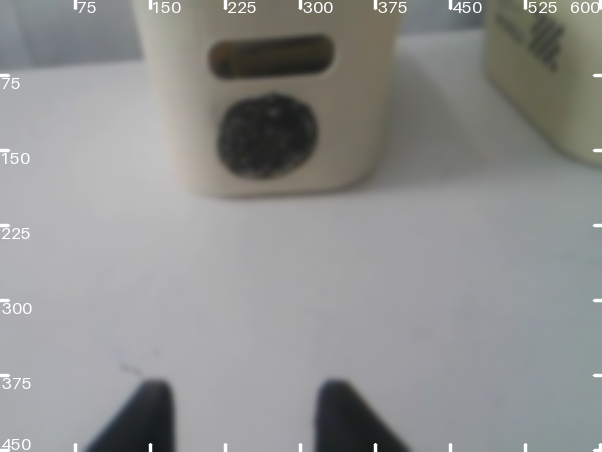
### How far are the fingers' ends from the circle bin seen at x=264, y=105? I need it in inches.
The circle bin seen at x=264, y=105 lies roughly 10.7 in from the fingertips.

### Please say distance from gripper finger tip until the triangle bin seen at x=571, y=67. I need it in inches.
Measured from the fingertips, the triangle bin seen at x=571, y=67 is 14.3 in away.

